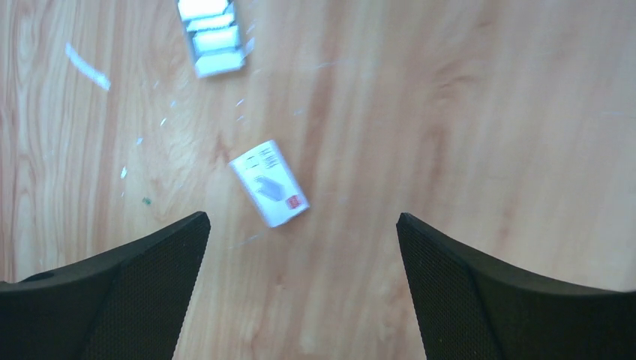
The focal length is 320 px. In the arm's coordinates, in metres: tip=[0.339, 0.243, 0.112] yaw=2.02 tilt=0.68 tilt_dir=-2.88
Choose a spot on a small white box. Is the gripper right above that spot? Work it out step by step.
Small white box: pixel (261, 169)
Going straight down, the gripper lands at: (290, 184)
Error right in the image: about -0.019 m
Error up in the image: about 0.011 m
Image right, in the arm's axes = (cos(yaw), sin(yaw)) = (cos(2.02), sin(2.02)) = (-0.434, 0.901)
Image up, in the arm's axes = (-sin(yaw), cos(yaw)) = (-0.901, -0.434)
Move = error right * image right + error up * image up = -0.019 * (-0.434, 0.901) + 0.011 * (-0.901, -0.434) = (-0.002, -0.022) m
New position = tip + move = (0.339, 0.243) + (-0.002, -0.022) = (0.337, 0.221) m
Length of the move = sqrt((-0.002)^2 + (-0.022)^2) = 0.022 m
Lined up (within 0.02 m)? 0.022 >= 0.02, so no
